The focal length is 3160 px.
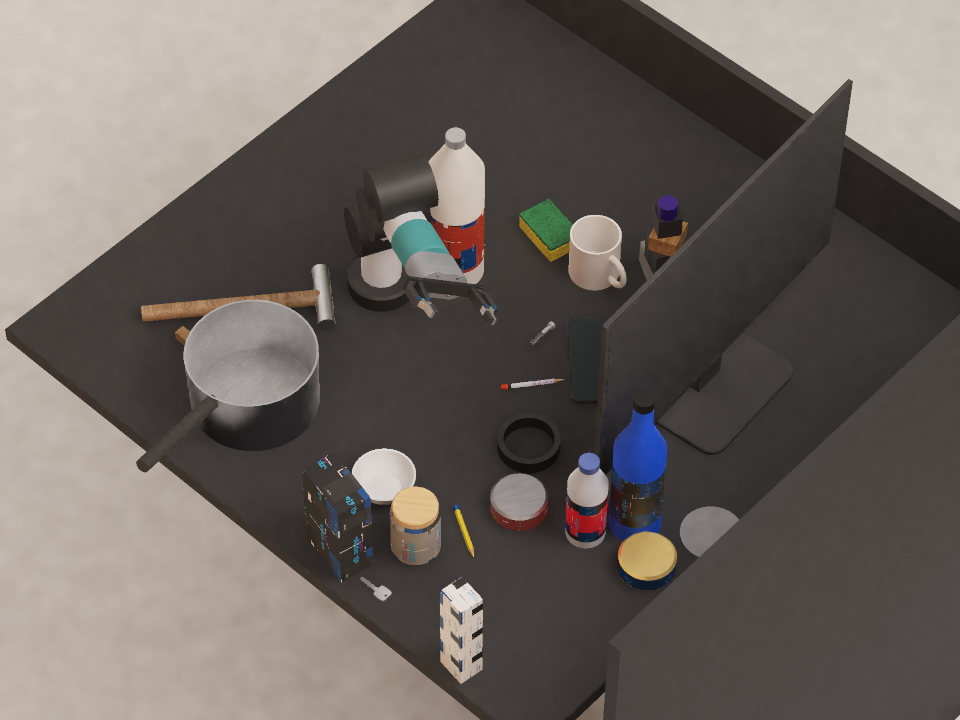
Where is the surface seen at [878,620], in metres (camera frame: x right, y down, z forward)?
(0.602, 0.393, 4.766)

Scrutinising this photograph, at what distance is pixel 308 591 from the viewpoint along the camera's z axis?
18.398 feet

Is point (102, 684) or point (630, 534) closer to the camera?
point (630, 534)

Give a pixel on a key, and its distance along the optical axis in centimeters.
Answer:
(378, 591), 454.0 centimeters

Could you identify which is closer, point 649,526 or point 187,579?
point 649,526

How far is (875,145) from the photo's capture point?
6.261m

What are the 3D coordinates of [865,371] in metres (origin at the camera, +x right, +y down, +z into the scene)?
(0.585, 0.017, 4.792)

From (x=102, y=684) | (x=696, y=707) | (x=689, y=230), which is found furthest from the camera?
(x=102, y=684)

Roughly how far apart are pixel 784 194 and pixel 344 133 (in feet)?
2.753

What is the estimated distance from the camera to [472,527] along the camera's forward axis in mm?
4613

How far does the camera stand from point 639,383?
4.498 meters

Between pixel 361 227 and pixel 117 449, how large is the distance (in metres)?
1.233

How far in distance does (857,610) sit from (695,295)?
0.548 metres

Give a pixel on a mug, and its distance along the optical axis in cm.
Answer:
[596,253], 481.9 cm

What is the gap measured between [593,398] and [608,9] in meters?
0.722

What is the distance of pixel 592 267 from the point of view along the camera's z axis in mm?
4843

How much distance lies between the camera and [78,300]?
487.0 centimetres

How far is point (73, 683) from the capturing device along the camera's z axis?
18.007ft

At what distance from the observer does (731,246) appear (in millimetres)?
4513
